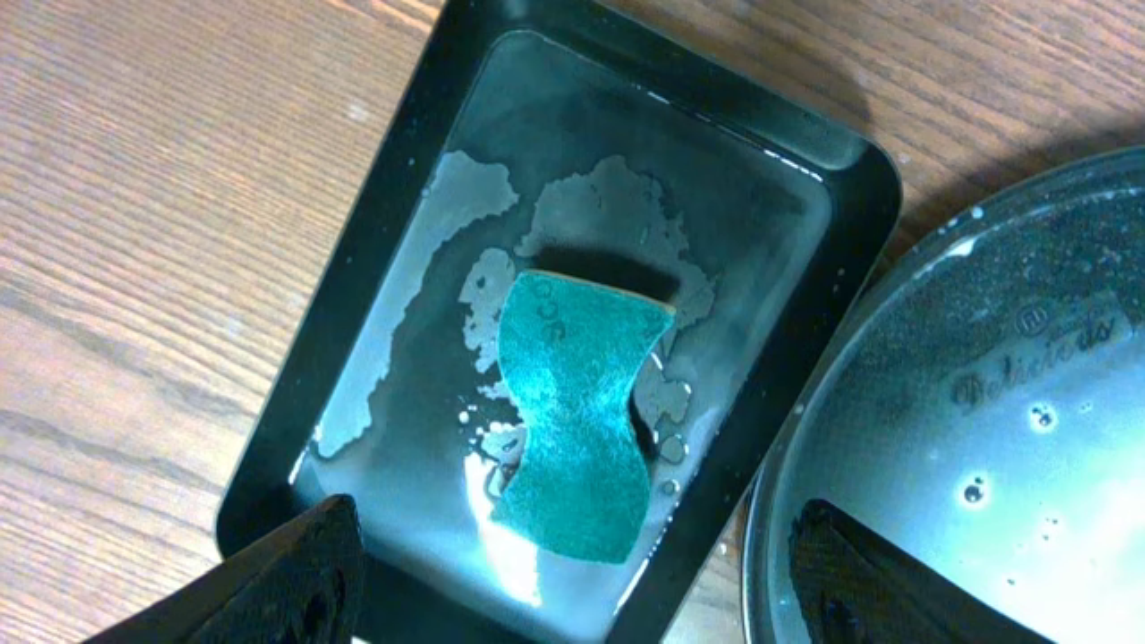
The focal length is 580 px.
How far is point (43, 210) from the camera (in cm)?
27.1
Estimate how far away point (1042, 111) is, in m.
0.25
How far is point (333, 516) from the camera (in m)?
0.09
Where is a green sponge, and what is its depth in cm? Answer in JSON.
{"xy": [582, 330], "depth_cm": 23.3}
